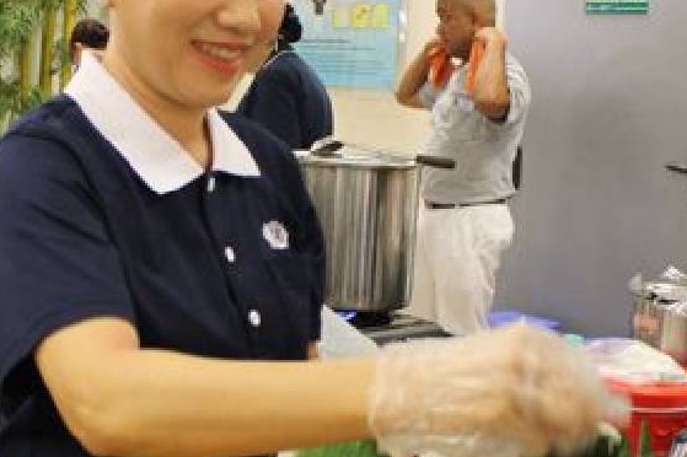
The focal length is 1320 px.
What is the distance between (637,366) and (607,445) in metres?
1.49

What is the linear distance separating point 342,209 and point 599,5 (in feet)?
9.04

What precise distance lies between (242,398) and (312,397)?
2.2 inches

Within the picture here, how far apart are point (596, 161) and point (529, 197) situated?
1.28 feet

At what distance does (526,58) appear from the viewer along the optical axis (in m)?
5.54

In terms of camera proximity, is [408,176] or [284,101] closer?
[408,176]

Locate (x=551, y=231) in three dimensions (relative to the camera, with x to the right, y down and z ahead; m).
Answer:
(0.86, 0.01, 5.47)

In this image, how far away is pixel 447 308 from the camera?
5008mm

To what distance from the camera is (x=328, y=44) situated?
6.45 metres

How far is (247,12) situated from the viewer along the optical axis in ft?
4.20

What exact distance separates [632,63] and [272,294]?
13.0 feet

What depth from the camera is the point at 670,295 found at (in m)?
3.55

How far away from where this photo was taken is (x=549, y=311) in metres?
5.54

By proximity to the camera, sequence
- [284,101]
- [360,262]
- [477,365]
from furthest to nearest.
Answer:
[284,101] > [360,262] > [477,365]

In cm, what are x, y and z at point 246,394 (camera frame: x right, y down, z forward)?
(-8, 13, 104)

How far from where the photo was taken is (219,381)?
41.0 inches

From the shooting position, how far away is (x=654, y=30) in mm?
5035

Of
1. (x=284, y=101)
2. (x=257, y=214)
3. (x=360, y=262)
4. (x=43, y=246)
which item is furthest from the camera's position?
(x=284, y=101)

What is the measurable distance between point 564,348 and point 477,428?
10 centimetres

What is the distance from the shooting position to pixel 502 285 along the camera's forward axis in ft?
18.8

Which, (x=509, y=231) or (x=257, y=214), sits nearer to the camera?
(x=257, y=214)

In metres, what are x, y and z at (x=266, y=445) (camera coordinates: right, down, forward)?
(-0.06, 0.17, 1.05)

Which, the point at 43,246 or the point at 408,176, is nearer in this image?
the point at 43,246
